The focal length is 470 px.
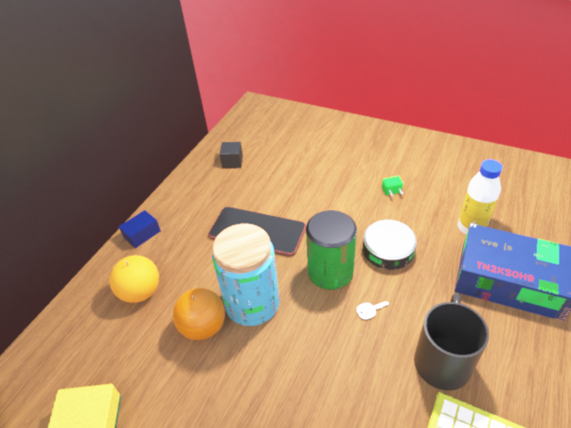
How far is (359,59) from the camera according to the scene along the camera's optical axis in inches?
102.24

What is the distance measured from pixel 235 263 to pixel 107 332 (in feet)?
0.84

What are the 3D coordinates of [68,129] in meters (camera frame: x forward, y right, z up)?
(0.892, -0.406, 0.159)

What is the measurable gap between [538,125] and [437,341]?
1.79 metres

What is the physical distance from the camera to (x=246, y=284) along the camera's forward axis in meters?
0.62

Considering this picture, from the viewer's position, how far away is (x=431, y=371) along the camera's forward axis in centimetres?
60.3

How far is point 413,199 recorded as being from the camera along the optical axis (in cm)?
86.9

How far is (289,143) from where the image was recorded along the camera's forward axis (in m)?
1.01

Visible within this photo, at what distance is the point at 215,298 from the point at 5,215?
42.5 cm

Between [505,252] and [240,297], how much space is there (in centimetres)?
39.6

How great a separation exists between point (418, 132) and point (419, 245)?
321 mm

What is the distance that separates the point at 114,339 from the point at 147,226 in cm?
20.2

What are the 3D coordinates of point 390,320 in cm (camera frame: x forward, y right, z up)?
(69.6, 15.5, -15.7)

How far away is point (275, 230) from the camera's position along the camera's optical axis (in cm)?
82.4

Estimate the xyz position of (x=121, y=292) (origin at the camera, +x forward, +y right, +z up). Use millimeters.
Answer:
(704, -243, -116)

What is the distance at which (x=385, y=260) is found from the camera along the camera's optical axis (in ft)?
2.43

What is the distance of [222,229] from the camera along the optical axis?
32.79 inches

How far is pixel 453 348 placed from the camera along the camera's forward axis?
25.77 inches
